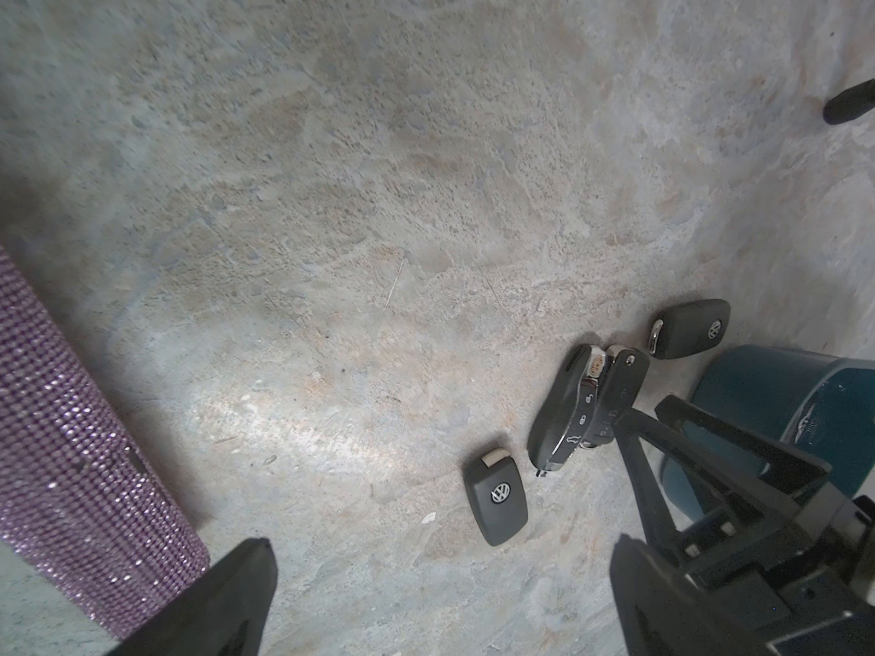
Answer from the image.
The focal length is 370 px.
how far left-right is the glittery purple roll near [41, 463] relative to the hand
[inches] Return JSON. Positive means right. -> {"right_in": -4.4}
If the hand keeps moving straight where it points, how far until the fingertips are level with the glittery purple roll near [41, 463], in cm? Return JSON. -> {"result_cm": 1.4}
